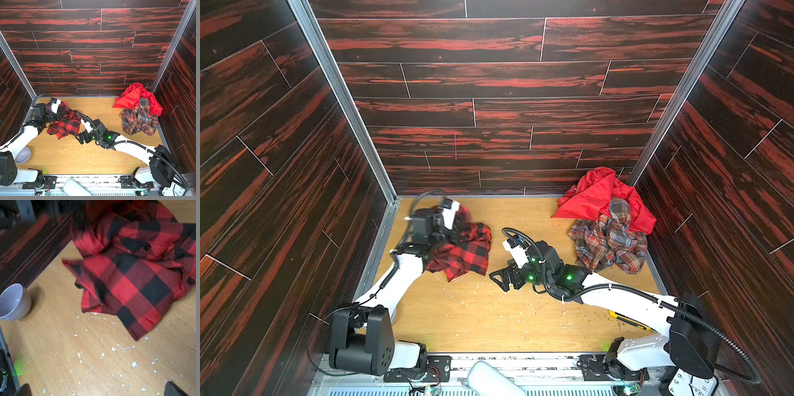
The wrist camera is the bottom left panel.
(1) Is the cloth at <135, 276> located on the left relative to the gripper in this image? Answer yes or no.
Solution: No.
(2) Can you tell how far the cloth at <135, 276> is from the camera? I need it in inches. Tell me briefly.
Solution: 10.1 inches, roughly.
